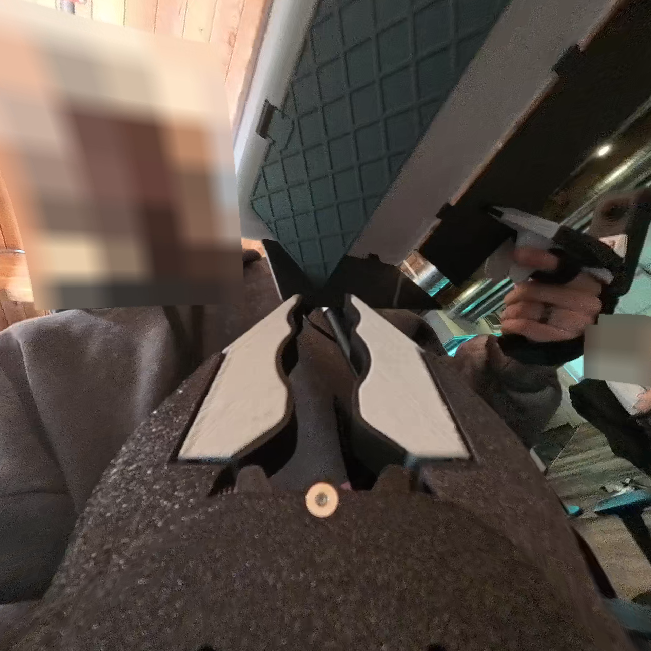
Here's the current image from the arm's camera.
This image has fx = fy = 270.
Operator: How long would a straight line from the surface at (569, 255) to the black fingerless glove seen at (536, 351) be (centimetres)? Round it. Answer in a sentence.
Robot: The actual distance between the surface at (569, 255) and the black fingerless glove seen at (536, 351) is close to 10 centimeters.
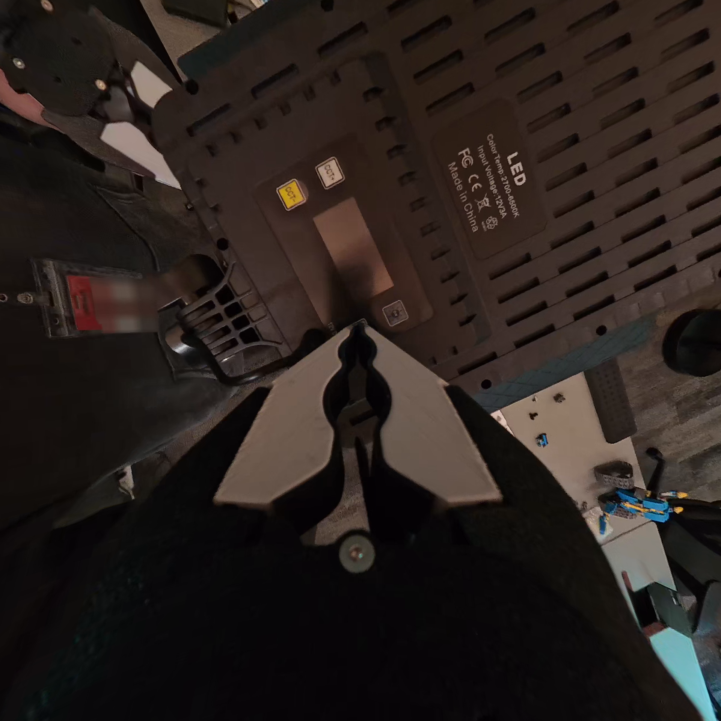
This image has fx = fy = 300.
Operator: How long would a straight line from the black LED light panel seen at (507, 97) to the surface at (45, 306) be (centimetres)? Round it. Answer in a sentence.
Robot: The actual distance between the black LED light panel seen at (507, 97) and the surface at (45, 306) is close to 38 centimeters.
